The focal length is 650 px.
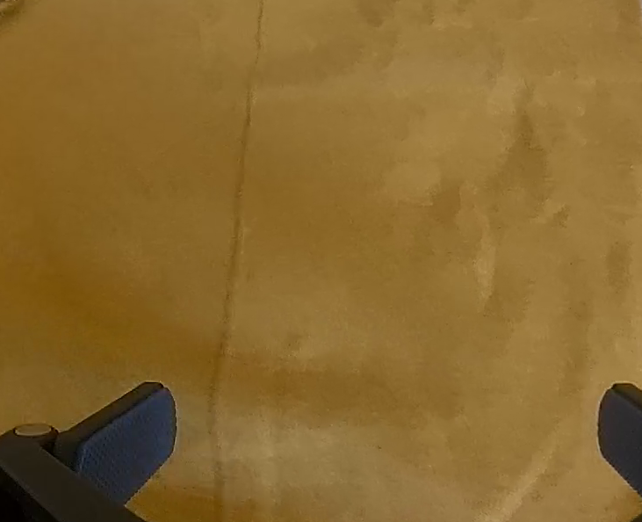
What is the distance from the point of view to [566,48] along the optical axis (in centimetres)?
26.7

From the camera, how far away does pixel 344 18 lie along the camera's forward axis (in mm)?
297

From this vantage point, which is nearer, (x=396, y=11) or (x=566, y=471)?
(x=566, y=471)

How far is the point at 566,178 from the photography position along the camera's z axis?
22.9 cm

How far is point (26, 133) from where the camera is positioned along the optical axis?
0.292m

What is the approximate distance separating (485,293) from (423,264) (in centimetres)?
2.3

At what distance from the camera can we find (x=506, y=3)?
0.289m

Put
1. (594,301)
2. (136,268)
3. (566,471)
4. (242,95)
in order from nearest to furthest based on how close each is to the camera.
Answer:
(566,471) < (594,301) < (136,268) < (242,95)

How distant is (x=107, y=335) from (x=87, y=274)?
29 mm

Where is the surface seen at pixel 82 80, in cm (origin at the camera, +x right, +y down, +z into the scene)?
(-12.2, -8.9, 30.6)

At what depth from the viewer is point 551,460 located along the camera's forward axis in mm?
179

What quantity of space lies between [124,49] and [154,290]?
15.0 cm

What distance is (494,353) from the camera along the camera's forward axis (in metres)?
0.198

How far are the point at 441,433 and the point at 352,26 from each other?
0.193 meters

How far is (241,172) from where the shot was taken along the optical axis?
0.830 ft

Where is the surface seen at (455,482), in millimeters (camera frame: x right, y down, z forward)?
(38, 64, 178)

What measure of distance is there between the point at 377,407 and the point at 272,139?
12.0 cm

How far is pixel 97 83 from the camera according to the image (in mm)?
302

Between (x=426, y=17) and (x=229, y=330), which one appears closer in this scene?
(x=229, y=330)

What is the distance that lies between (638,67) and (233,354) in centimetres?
21.0

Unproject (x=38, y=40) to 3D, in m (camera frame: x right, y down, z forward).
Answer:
(-0.164, -0.123, 0.335)

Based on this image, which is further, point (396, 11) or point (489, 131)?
point (396, 11)

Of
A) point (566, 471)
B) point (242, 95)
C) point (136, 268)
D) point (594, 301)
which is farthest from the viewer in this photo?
point (242, 95)
